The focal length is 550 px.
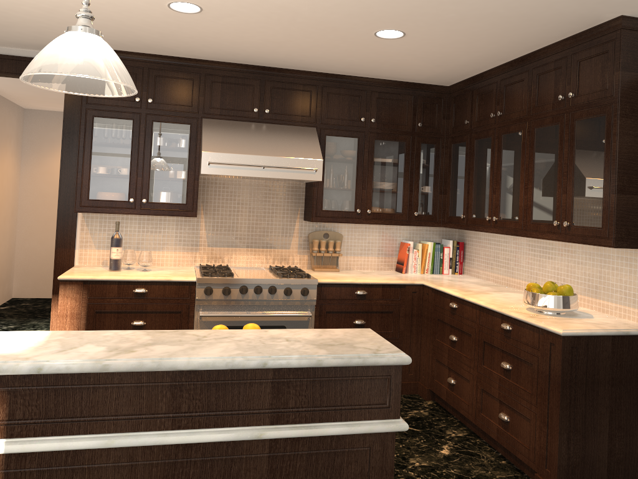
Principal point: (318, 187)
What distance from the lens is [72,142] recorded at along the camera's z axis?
442 centimetres

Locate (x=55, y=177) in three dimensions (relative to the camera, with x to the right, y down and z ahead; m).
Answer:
(-3.66, -0.14, 7.65)

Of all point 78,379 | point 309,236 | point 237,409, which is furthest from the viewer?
point 309,236

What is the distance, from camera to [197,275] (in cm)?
408

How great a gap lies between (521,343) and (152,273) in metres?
2.62

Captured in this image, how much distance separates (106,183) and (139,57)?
1010 mm

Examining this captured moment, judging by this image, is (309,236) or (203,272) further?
(309,236)

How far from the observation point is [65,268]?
4387mm

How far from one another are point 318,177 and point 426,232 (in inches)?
55.8

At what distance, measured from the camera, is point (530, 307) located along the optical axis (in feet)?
11.4

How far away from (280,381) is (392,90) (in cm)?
365

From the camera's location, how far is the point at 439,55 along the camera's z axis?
3.93 metres

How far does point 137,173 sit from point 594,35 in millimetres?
3273

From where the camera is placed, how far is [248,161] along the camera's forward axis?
4164 millimetres

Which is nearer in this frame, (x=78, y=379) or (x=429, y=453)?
(x=78, y=379)

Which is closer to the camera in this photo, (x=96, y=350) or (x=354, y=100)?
(x=96, y=350)

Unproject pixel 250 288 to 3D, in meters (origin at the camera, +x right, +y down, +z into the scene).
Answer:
(-0.51, 0.75, 4.09)

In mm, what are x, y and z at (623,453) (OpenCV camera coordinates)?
(1628, 1420, 2936)

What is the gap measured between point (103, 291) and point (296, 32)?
2241 millimetres

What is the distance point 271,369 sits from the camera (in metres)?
1.46

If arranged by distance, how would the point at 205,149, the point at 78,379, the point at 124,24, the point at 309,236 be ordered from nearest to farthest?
the point at 78,379 → the point at 124,24 → the point at 205,149 → the point at 309,236

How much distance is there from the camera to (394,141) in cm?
478

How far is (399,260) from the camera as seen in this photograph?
4997 mm
